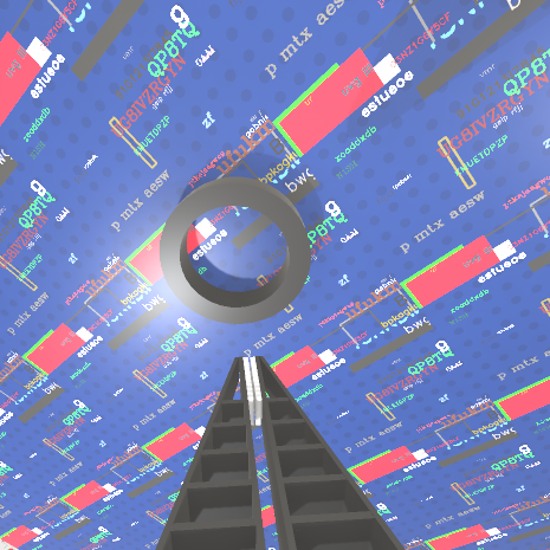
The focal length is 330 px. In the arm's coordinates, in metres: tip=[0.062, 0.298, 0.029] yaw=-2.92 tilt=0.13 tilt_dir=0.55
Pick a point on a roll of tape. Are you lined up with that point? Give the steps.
Roll of tape: pixel (225, 299)
Going straight down, the gripper lands at: (255, 253)
Offset right in the picture: about -0.022 m
Offset up in the picture: about -0.033 m
Picture right, in the arm's axes = (cos(yaw), sin(yaw)) = (cos(-2.92), sin(-2.92)) = (-0.976, -0.220)
Picture up, in the arm's axes = (-sin(yaw), cos(yaw)) = (0.220, -0.976)
Move = offset right * picture right + offset up * picture up = -0.022 * (-0.976, -0.220) + (-0.033) * (0.220, -0.976) = (0.014, 0.037) m
New position = tip + move = (0.062, 0.298) + (0.014, 0.037) = (0.076, 0.335) m
Distance to move = sqrt(0.014^2 + 0.037^2) = 0.040 m
Lined up (within 0.02 m)? 0.040 >= 0.02, so no
